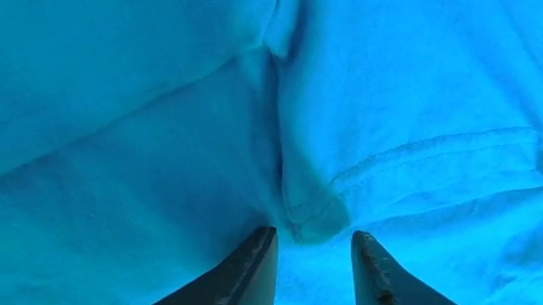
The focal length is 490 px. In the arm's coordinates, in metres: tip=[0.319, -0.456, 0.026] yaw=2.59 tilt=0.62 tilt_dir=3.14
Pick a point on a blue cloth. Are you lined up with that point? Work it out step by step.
Blue cloth: pixel (171, 65)
Spot straight below the gripper: (305, 233)
Error right in the picture ≈ -0.034 m
Error up in the picture ≈ 0.060 m
Picture right, in the arm's axes = (cos(yaw), sin(yaw)) = (cos(2.59), sin(2.59)) = (-0.852, 0.524)
Picture up, in the arm's axes = (-sin(yaw), cos(yaw)) = (-0.524, -0.852)
Move = error right × picture right + error up × picture up = -0.034 × (-0.852, 0.524) + 0.060 × (-0.524, -0.852) = (-0.002, -0.069) m
Goal = tip + move = (0.319, -0.456) + (-0.002, -0.069) = (0.317, -0.525) m
Distance to move = √((-0.002)² + (-0.069)²) = 0.069 m
Lined up (within 0.02 m)? 0.069 ≥ 0.02, so no
